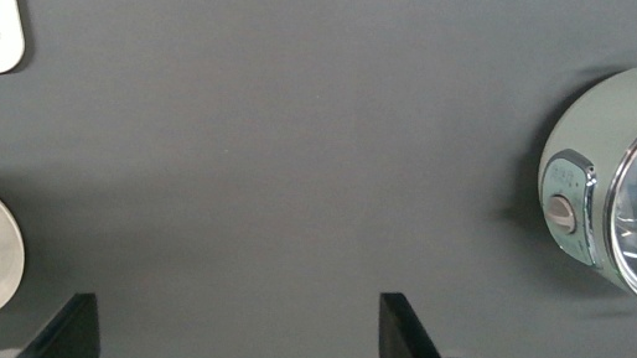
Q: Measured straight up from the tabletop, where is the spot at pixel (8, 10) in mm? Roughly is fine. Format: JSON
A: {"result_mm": 0}
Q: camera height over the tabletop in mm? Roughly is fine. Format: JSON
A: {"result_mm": 555}
